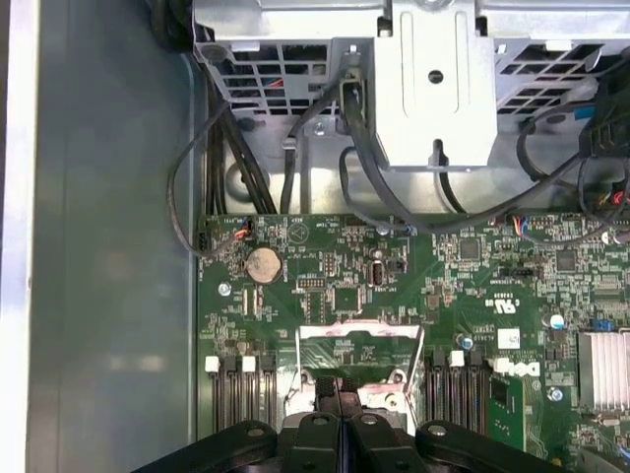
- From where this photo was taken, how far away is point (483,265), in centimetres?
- The camera is 23.2 centimetres from point (483,265).
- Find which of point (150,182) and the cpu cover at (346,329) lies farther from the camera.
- Probably the cpu cover at (346,329).
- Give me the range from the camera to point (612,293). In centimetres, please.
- It's roughly 23.1 centimetres from the lens.
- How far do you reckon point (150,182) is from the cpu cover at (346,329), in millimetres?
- My estimate is 134 millimetres.
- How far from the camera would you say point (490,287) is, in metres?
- About 0.232 metres from the camera.
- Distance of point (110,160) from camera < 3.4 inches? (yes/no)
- no
